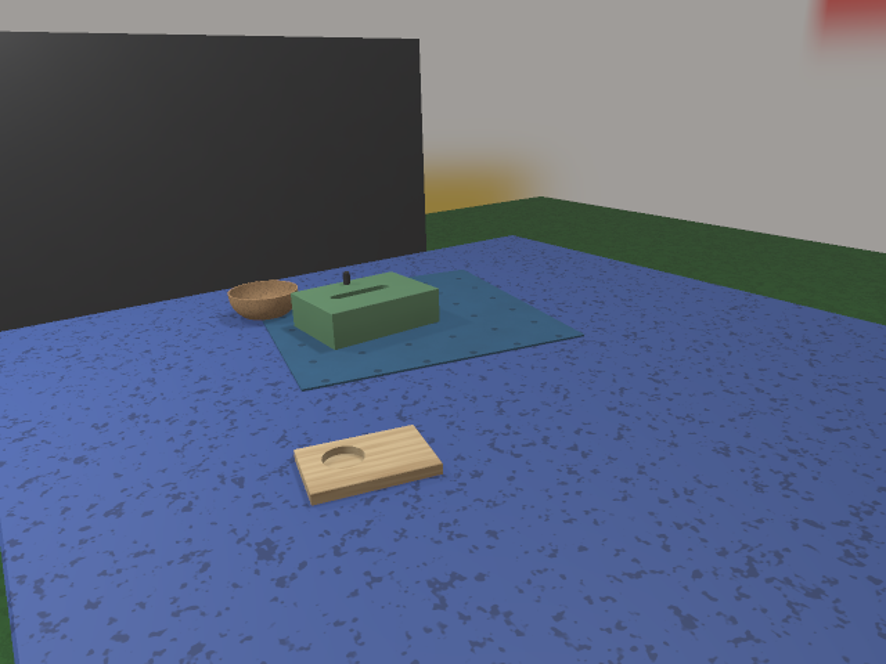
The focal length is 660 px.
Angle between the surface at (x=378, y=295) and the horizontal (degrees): 2 degrees
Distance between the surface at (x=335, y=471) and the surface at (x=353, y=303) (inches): 10 inches
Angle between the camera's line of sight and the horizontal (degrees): 20 degrees
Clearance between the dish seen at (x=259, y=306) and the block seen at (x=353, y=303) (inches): 1 inch
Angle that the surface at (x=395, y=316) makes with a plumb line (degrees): 0 degrees
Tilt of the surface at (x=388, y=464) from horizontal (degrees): 0 degrees
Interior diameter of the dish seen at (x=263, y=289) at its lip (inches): 3 inches
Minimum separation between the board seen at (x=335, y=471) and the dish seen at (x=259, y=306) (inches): 11 inches
